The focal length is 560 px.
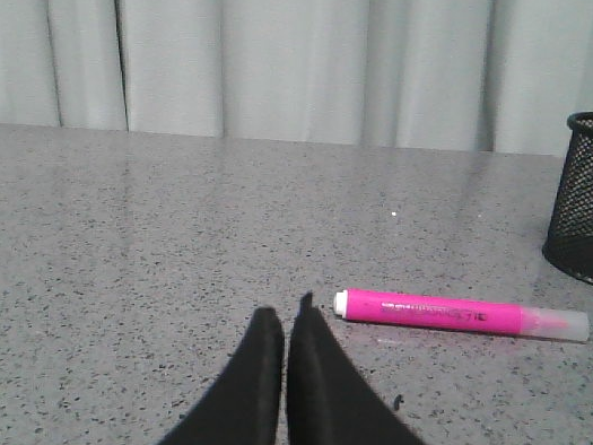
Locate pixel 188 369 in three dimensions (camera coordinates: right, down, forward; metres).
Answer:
(-0.050, 0.067, 0.260)

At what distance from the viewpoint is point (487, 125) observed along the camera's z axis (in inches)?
25.80

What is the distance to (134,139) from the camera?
0.59 meters

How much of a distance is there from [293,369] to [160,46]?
543 mm

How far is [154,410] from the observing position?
0.24m

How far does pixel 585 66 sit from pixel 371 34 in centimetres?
23.1

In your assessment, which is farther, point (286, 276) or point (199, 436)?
point (286, 276)

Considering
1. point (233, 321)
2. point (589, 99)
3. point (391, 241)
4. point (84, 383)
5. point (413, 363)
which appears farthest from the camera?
point (589, 99)

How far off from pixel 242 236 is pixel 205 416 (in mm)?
320

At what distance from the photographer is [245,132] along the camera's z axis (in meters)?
0.65

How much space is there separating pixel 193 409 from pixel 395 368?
0.21 meters

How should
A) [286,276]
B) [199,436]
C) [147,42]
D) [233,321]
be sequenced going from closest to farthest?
[199,436] → [233,321] → [286,276] → [147,42]

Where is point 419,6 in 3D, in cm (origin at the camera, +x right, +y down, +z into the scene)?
(12.9, -22.6, 57.5)

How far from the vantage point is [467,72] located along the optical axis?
0.62 metres

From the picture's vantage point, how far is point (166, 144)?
588mm

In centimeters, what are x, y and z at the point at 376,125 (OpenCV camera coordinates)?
(9.4, -11.3, 64.9)

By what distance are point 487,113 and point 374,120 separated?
13.2cm

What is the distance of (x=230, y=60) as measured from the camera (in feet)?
2.02

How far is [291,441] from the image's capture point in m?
0.11

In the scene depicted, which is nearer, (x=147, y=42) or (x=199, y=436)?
(x=199, y=436)

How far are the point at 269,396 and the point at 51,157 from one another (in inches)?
19.93

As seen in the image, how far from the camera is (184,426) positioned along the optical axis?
0.07 m

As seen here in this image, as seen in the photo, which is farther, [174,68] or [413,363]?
[174,68]
